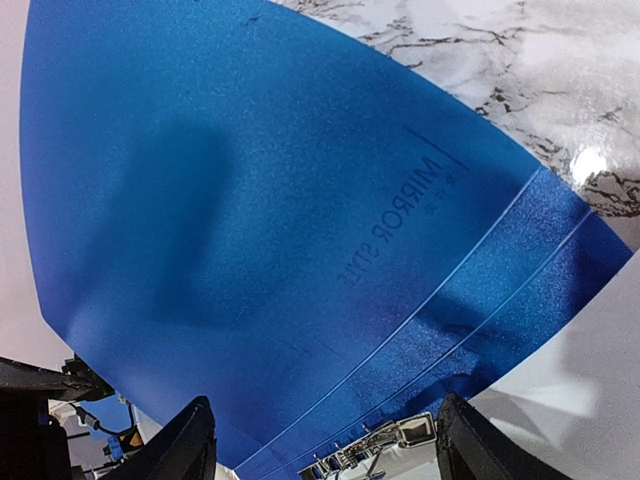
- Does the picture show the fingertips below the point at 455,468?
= no
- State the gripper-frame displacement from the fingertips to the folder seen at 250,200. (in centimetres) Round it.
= left 3, up 5 and forward 5
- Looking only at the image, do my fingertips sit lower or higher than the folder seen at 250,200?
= lower
